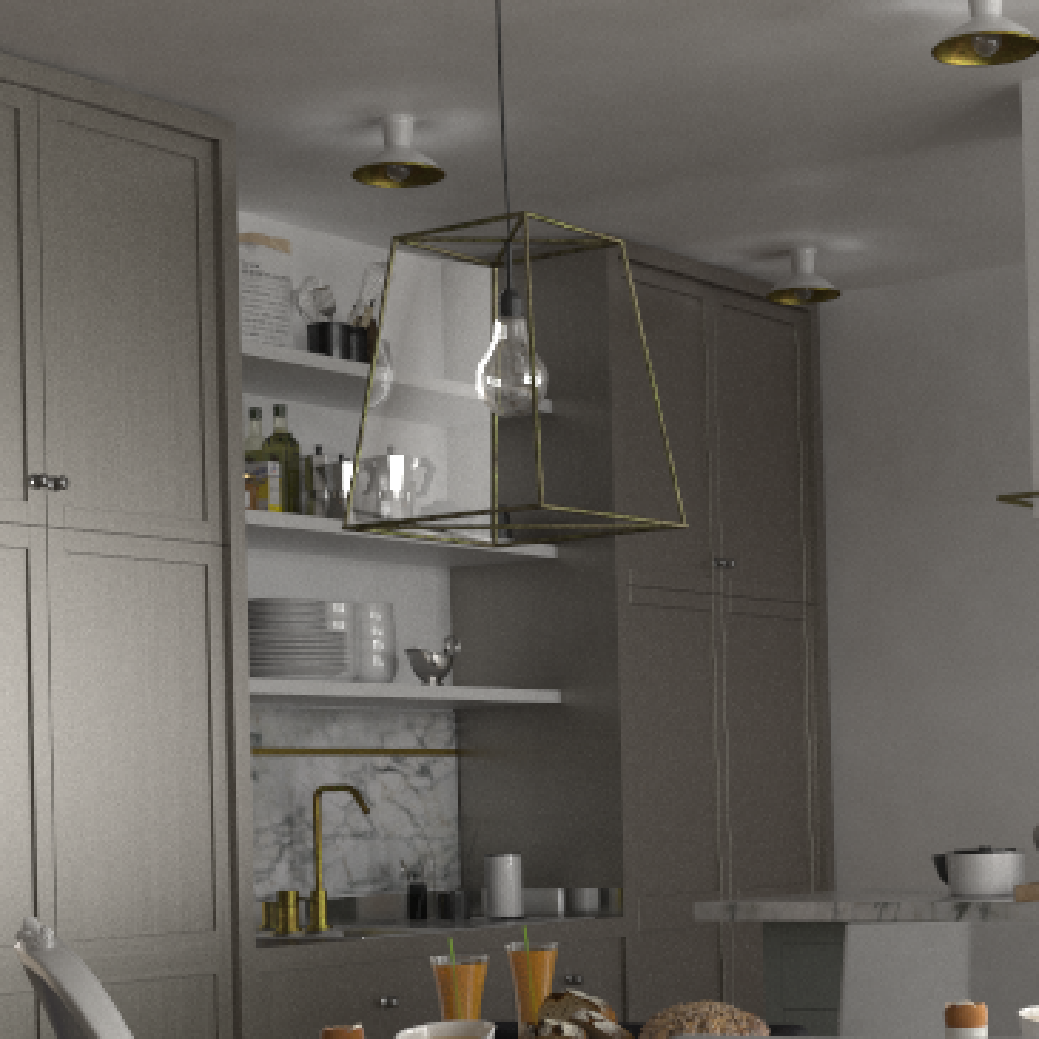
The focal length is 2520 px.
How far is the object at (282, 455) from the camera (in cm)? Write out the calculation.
Opposite edges: (275, 404), (291, 512)
True span ≈ 25.3 cm
Span in pixels = √((291 - 275)² + (512 - 404)²) = 109 px
Depth = focal length × true span / span in pixels = 2520 × 25.3 / 109 = 584.9 cm
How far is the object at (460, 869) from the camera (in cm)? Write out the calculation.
Opposite edges: (403, 876), (523, 876)
True span ≈ 29.9 cm
Span in pixels = 523 - 403 = 120 px
Depth = focal length × true span / span in pixels = 2520 × 29.9 / 120 = 627.9 cm
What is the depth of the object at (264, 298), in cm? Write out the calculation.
Opposite edges: (267, 233), (270, 352)
True span ≈ 28.1 cm
Span in pixels = √((270 - 267)² + (352 - 233)²) = 119 px
Depth = focal length × true span / span in pixels = 2520 × 28.1 / 119 = 595.1 cm
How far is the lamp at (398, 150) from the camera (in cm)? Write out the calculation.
Opposite edges: (351, 173), (445, 173)
True span ≈ 19.6 cm
Span in pixels = 445 - 351 = 94 px
Depth = focal length × true span / span in pixels = 2520 × 19.6 / 94 = 525.4 cm
